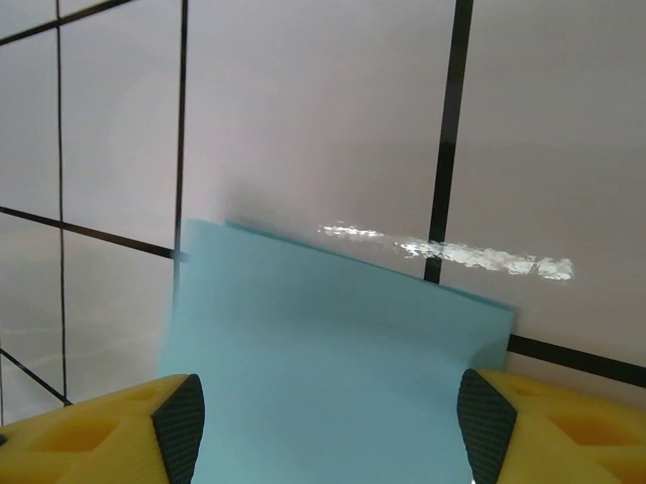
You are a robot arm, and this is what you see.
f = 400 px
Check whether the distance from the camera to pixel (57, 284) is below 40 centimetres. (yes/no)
yes
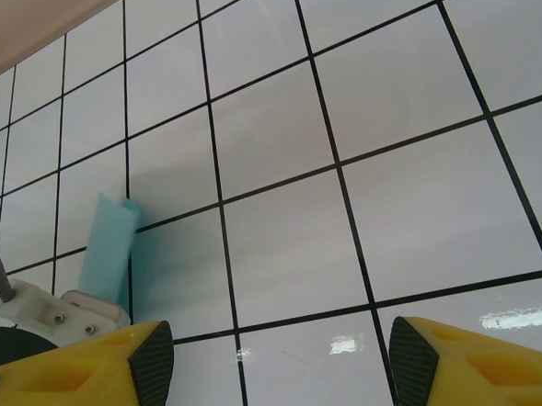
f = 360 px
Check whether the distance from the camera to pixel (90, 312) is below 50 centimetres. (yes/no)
yes
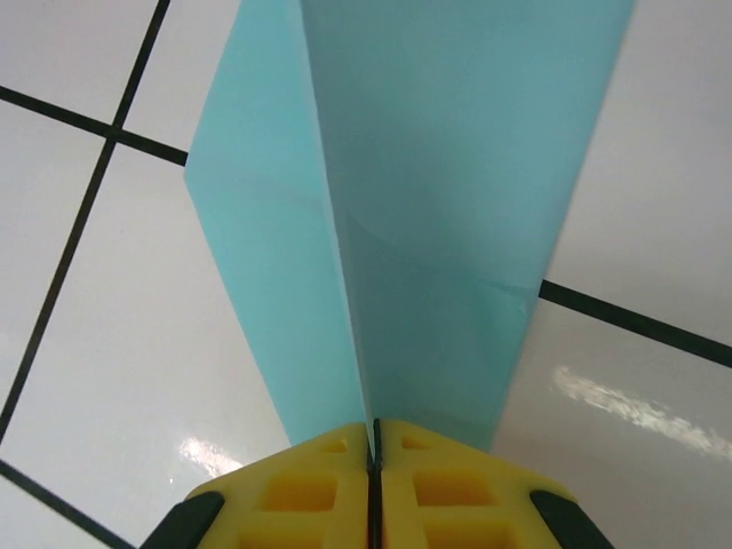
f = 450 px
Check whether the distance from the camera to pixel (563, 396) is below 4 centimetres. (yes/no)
no
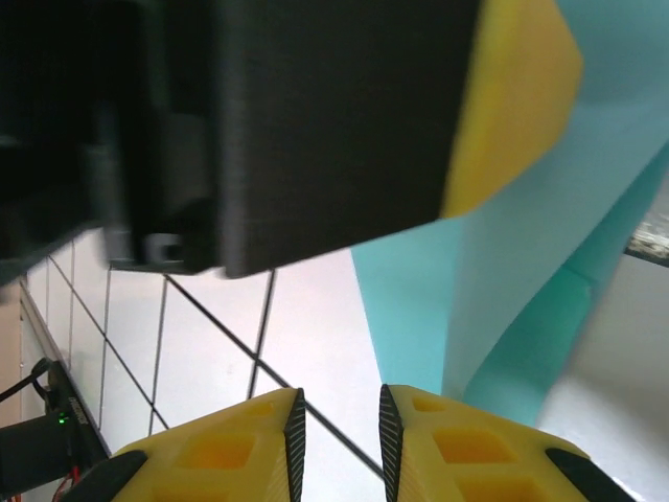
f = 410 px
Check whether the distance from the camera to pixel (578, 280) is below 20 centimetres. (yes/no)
yes
